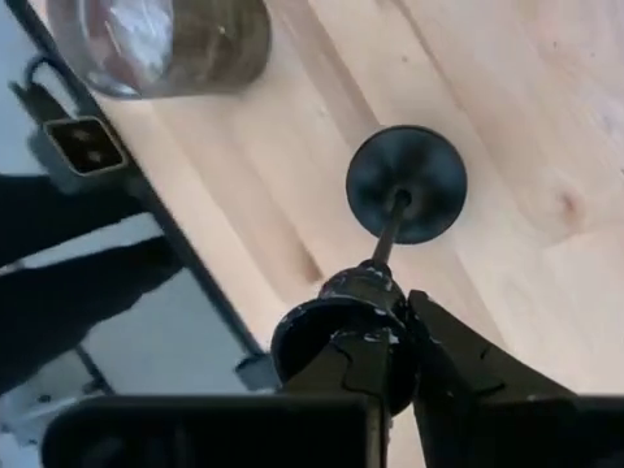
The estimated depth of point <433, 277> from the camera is 285 mm.
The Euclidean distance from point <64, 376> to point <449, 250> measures 1814 mm.
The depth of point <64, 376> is 1672 mm.
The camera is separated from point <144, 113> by 343 mm.
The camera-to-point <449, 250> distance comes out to 274 mm.
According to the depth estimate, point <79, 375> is 1629 mm from the camera.
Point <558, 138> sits 226 mm from the camera.
